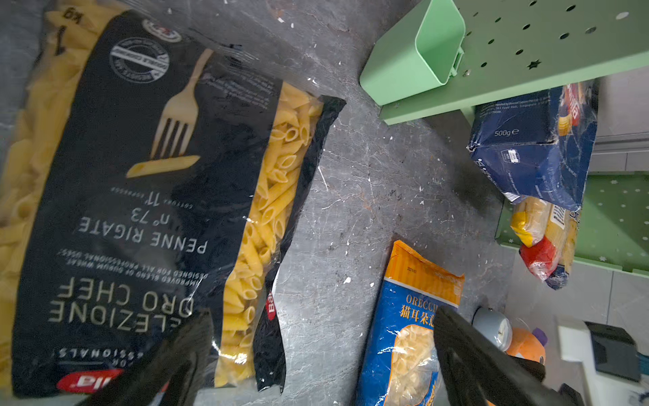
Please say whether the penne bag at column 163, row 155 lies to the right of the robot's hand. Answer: no
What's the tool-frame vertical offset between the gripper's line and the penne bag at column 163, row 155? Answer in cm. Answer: In the end effector frame, the vertical misalignment between the approach axis and the penne bag at column 163, row 155 is 4.5 cm up.
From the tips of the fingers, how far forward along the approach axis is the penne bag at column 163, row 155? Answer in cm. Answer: The approach depth from the fingertips to the penne bag at column 163, row 155 is about 7.1 cm.
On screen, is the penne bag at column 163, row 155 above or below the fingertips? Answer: In the photo, the penne bag at column 163, row 155 is above the fingertips.
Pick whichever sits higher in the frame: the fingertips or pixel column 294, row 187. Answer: In the frame, pixel column 294, row 187 appears higher than the fingertips.
